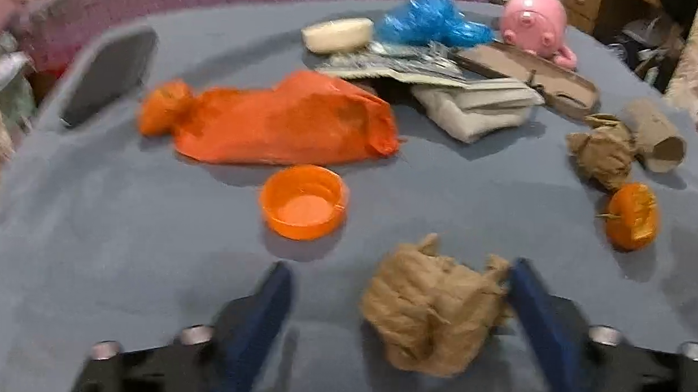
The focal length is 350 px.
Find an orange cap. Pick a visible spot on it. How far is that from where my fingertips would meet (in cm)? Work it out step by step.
Where the fingertips would meet: pixel (398, 268), depth ≈ 13.1 cm
Orange cap: pixel (303, 209), depth ≈ 16.5 cm
Ahead = object depth - fingertip depth = 16.5 - 13.1 = 3.4 cm
Right of the fingertips ≈ -4.6 cm
Down from the fingertips ≈ -1.9 cm
Total distance = sqrt(ahead^2 + right^2 + down^2) = sqrt(3.4^2 + (-4.6)^2 + (-1.9)^2) = 6.0 cm
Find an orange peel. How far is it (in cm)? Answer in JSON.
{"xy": [632, 215], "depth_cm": 15.7}
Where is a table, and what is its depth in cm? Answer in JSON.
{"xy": [117, 247], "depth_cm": 13.0}
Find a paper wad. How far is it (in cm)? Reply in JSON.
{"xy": [434, 310], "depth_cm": 10.2}
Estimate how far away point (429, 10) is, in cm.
28.2
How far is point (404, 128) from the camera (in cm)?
22.4
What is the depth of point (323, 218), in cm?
16.2
